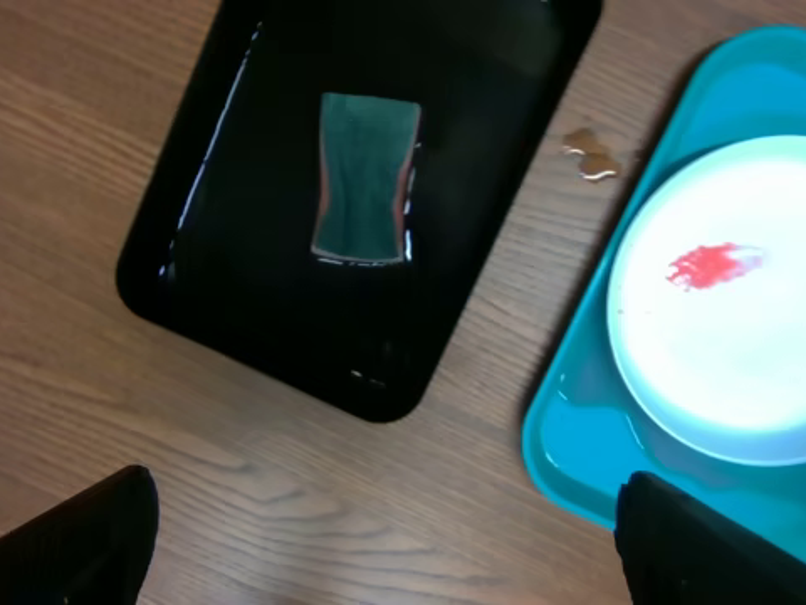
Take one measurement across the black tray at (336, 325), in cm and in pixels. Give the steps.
True span ≈ 19.3 cm
Edge pixels: (192, 77), (502, 219)
Span in pixels = √((502 - 192)² + (219 - 77)²) = 341 px
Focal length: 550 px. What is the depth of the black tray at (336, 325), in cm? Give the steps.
Depth = focal length · true span / span in pixels = 550 · 19.3 / 341 = 31.1 cm
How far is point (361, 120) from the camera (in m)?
0.301
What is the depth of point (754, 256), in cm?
32.1
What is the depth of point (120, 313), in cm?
35.0
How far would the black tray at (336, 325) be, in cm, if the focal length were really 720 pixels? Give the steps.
Depth = focal length · true span / span in pixels = 720 · 19.3 / 341 = 40.8 cm
